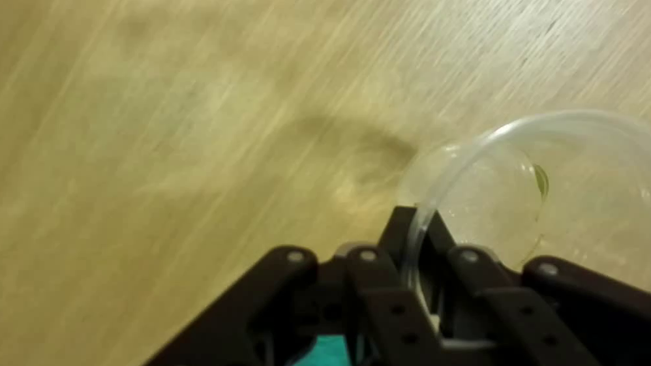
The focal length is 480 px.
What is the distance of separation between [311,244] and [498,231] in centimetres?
10.6

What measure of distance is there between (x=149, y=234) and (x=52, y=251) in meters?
0.058

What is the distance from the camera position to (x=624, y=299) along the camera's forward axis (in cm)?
10.8

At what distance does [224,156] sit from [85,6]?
10.2cm

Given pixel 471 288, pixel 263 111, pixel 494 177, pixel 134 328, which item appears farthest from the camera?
pixel 134 328

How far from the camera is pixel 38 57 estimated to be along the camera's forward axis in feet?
0.806

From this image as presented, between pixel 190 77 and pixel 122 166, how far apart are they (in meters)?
0.064

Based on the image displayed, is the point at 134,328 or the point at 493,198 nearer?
the point at 493,198

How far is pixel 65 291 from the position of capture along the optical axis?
28.7 centimetres

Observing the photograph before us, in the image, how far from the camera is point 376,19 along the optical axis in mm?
249

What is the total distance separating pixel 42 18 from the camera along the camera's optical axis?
0.240 m

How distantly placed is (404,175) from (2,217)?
0.231 metres

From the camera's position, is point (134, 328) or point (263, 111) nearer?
point (263, 111)

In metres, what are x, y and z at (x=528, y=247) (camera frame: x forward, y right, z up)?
(0.246, 0.104, -0.033)

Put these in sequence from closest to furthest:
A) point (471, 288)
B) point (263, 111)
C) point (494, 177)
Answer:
point (471, 288), point (494, 177), point (263, 111)

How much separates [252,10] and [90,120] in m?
0.105

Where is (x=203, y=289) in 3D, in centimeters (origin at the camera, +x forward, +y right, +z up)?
(29.2, -7.5, -6.6)

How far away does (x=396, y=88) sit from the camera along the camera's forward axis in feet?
0.854

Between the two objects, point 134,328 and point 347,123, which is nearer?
point 347,123

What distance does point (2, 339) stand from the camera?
29.4 cm

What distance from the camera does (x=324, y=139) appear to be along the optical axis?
26.7 centimetres

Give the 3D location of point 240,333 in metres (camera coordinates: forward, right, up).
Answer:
(0.095, -0.017, -0.030)

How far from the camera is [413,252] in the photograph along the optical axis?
0.426ft
